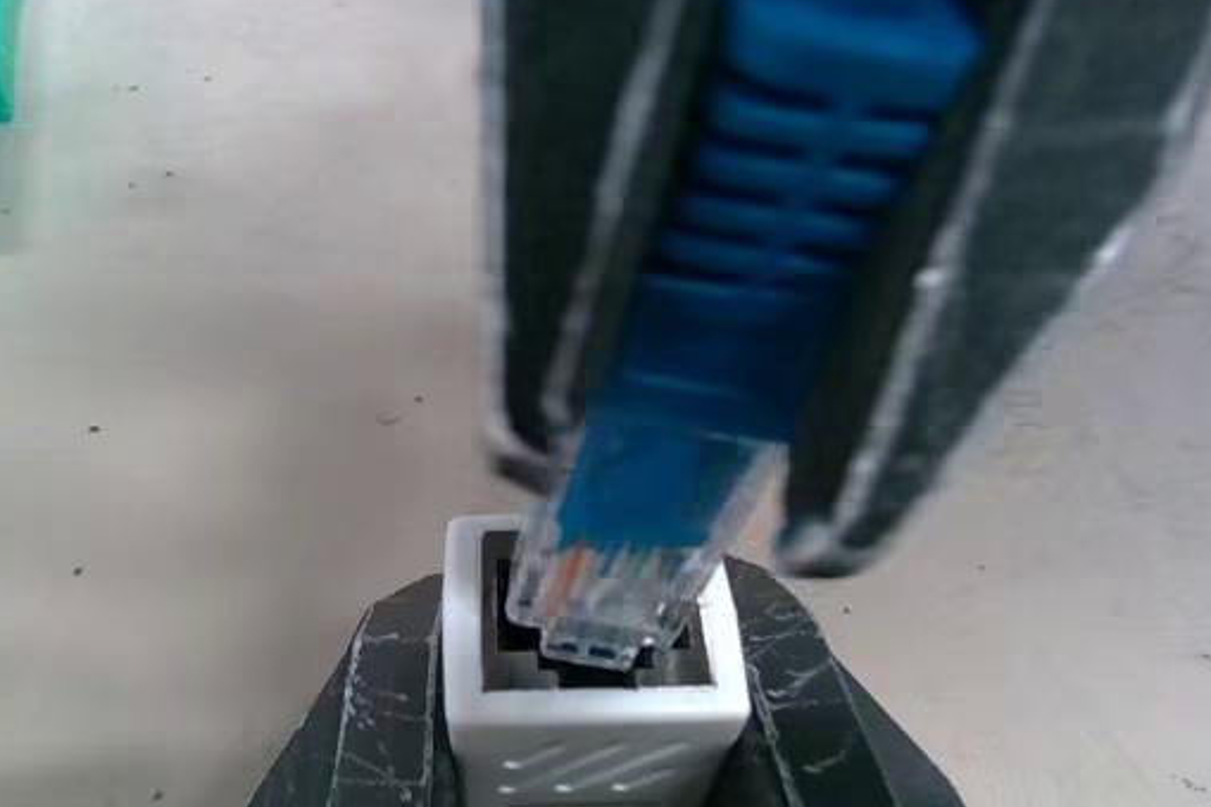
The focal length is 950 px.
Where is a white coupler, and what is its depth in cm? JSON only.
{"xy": [591, 732], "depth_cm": 6.9}
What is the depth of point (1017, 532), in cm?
11.3
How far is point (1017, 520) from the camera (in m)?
0.115
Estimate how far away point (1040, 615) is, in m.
0.106
